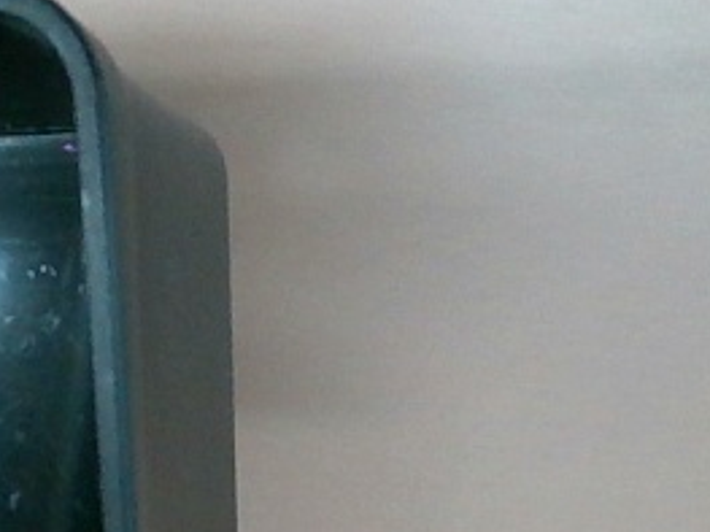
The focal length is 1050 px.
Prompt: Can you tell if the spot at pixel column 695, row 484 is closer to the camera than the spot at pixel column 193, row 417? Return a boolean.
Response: false

